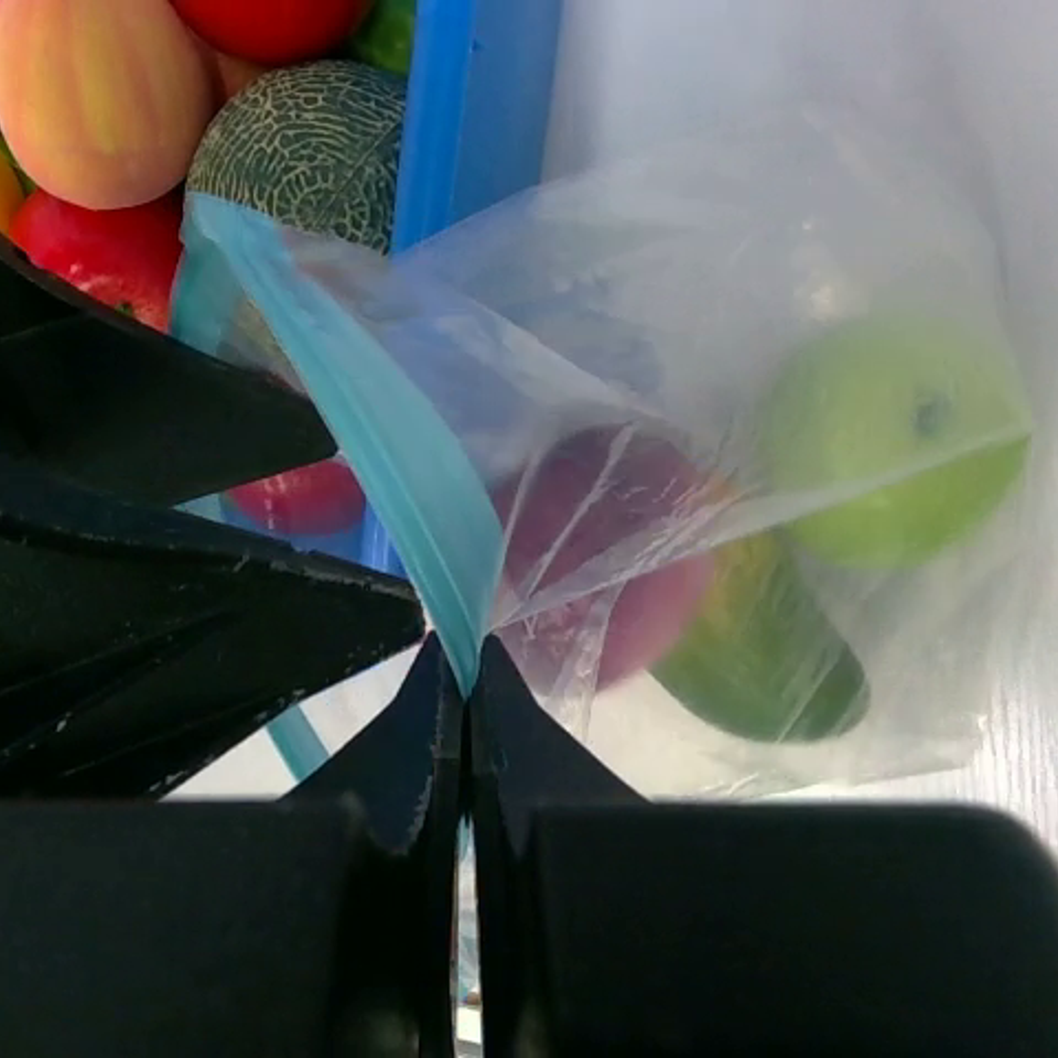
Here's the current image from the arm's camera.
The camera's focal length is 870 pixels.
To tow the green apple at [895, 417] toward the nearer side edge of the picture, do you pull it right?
yes
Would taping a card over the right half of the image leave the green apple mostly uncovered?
no
